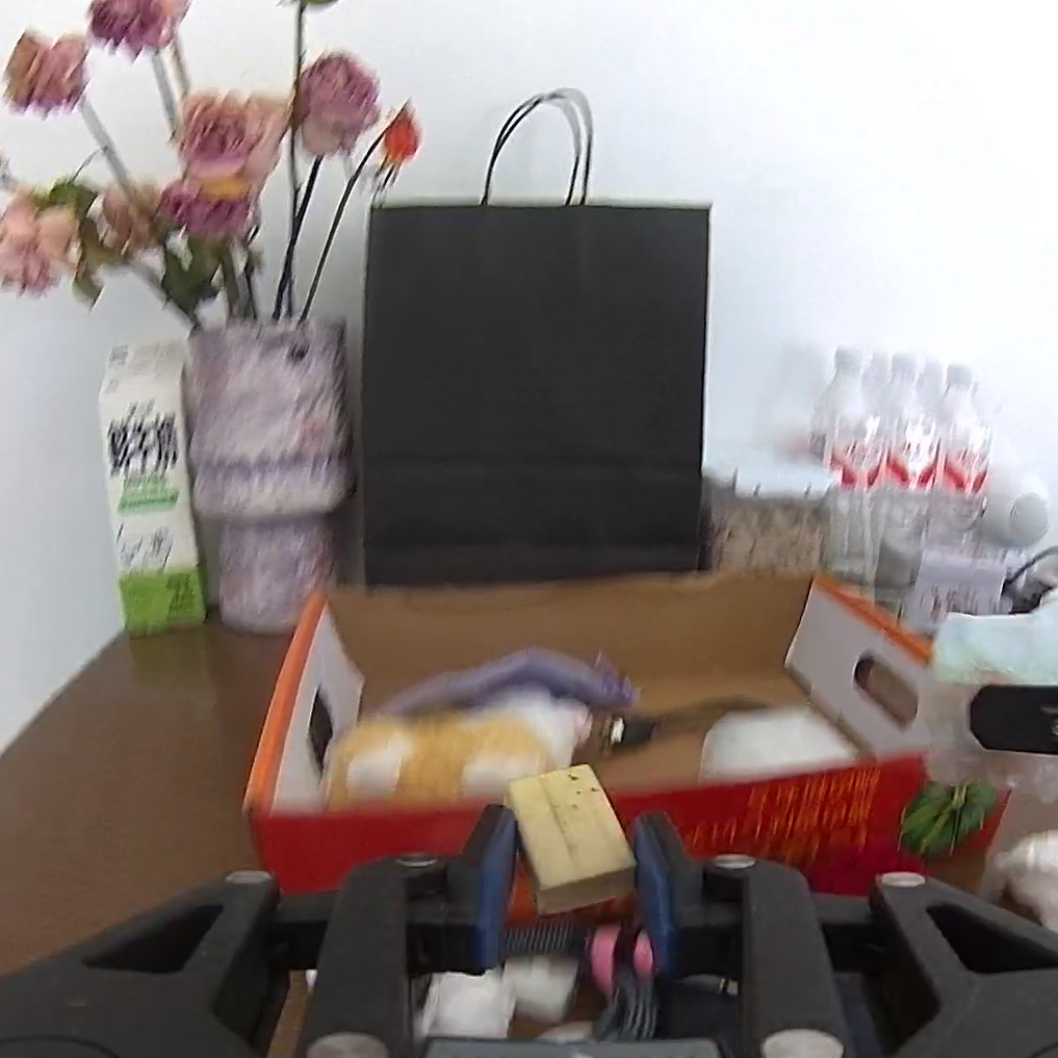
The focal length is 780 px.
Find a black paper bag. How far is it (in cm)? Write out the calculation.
Location: (534, 344)
Endpoints: (363, 394), (703, 394)
Size in the image = 703 - 363 = 340 px
True size ≈ 24.7 cm
Depth = focal length · true size / size in the image = 780 · 24.7 / 340 = 56.7 cm
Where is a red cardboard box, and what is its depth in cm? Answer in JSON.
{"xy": [696, 640], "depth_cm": 51.0}
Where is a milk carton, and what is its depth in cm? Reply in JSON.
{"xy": [142, 401], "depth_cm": 52.0}
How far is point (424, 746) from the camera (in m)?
0.320
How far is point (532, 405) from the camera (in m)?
0.546
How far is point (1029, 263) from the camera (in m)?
0.634
